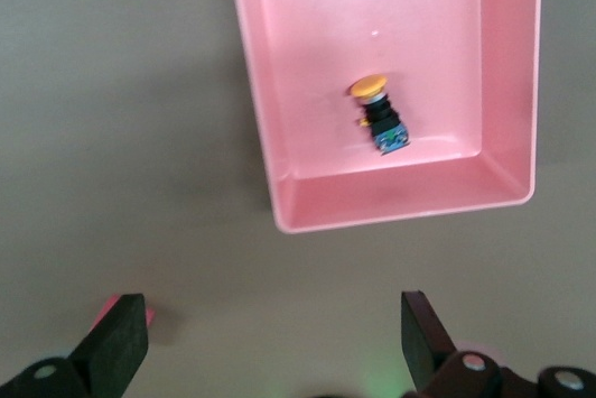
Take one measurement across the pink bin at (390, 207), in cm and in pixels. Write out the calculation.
Physical size ~ 24.5 cm
Edge pixels: (245, 52), (538, 52)
Size in the image = 538 - 245 = 293 px
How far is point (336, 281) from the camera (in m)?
0.552
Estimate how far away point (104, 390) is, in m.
0.118
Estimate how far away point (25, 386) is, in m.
0.099
